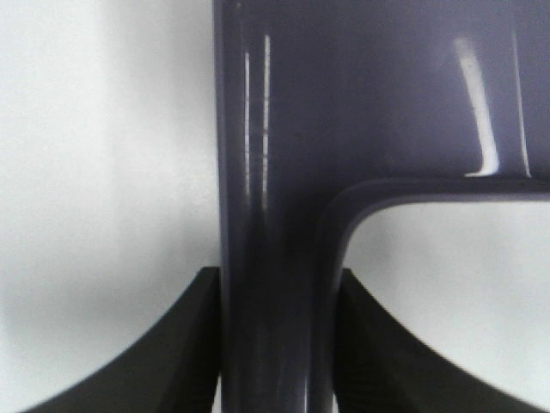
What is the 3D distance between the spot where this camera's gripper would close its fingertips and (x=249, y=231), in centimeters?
2.0

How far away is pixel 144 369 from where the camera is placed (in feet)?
0.234

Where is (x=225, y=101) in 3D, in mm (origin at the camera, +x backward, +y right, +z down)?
(-121, -14, -24)

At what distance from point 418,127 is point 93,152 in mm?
95

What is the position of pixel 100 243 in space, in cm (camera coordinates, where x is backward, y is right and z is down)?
(-12.1, -4.9, 1.6)

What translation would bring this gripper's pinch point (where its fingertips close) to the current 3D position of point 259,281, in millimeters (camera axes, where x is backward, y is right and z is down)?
(-5, -4, -4)

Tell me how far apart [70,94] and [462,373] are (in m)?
0.111

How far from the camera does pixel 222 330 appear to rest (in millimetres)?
116

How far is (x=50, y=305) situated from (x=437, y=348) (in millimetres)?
115

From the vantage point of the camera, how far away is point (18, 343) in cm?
12.3

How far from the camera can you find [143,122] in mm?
117

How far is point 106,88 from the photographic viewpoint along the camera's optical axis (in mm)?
115

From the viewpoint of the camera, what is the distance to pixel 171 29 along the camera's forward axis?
11.4cm

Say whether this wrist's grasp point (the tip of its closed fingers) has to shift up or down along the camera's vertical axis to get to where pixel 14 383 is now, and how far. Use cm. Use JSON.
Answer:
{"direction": "down", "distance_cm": 2.5}

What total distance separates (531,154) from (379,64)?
5.7cm

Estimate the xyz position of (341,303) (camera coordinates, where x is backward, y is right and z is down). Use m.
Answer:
(-0.100, 0.016, 0.027)

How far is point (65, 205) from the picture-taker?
0.389 feet

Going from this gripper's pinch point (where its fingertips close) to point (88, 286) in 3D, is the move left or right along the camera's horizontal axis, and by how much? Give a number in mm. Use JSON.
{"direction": "left", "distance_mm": 53}

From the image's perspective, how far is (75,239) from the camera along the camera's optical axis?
0.394 feet

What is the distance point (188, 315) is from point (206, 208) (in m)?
0.037

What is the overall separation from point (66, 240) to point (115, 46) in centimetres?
5.5

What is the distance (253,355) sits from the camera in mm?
127
